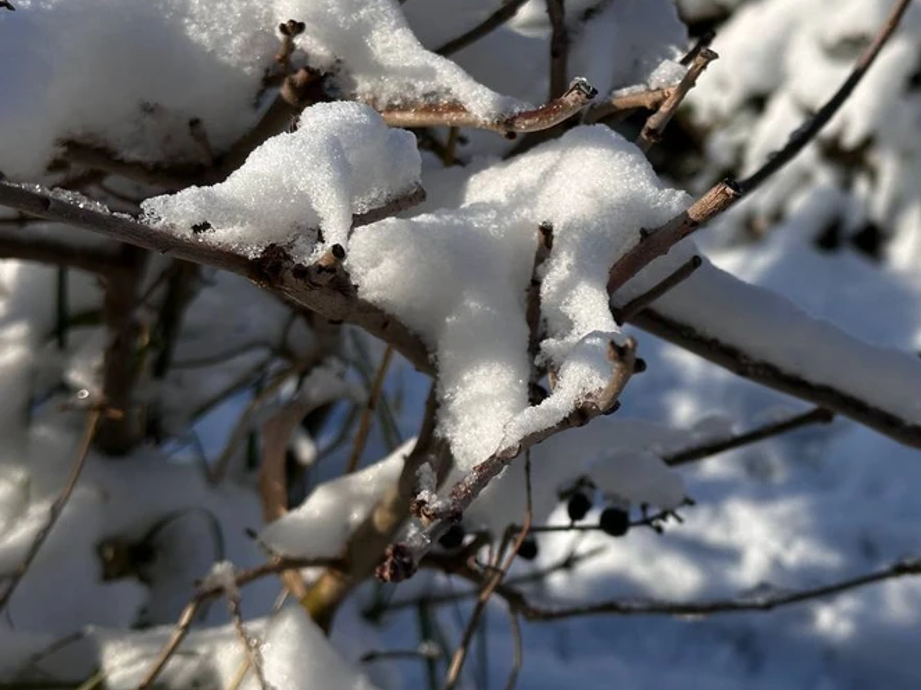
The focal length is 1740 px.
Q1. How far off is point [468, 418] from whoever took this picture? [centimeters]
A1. 40.5

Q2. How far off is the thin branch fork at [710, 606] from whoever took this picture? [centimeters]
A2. 56.8

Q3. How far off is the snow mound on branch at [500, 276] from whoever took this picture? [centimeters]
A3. 42.1

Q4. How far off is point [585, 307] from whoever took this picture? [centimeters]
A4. 39.9

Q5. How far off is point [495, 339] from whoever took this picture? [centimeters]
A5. 41.3

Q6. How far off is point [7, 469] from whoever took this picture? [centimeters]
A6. 58.7

